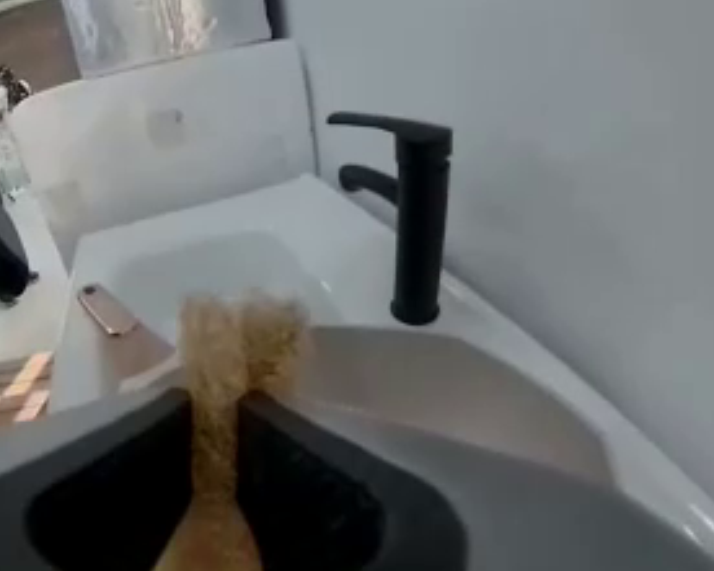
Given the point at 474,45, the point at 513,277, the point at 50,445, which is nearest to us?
the point at 50,445

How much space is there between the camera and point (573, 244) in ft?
1.02

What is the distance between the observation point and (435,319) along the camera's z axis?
1.303ft

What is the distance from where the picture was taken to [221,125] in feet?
1.93

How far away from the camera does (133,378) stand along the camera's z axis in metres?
0.29

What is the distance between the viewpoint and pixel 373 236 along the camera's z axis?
508 millimetres

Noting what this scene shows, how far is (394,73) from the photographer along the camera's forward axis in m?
0.42

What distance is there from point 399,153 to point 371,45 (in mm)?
225

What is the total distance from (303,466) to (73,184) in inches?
25.52

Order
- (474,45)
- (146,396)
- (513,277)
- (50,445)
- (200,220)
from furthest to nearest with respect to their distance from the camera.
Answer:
(200,220) > (513,277) > (474,45) > (146,396) > (50,445)

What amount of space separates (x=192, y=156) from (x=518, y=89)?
503mm

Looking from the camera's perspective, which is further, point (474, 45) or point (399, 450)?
point (474, 45)

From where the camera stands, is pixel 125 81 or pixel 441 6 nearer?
pixel 441 6

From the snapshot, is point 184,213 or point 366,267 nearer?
point 366,267

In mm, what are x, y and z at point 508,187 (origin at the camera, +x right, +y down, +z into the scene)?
(136, -81, 349)

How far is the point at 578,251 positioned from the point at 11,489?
35.0 cm

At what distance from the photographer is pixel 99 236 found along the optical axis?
516mm

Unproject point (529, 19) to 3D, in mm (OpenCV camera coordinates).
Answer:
(144, -188, 260)

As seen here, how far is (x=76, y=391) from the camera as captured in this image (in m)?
0.29

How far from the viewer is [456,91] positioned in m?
0.36

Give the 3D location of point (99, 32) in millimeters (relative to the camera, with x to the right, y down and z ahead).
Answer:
(-414, -422, 465)

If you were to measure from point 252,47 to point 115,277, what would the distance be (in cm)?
43.8

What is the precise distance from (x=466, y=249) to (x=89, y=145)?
1.874ft
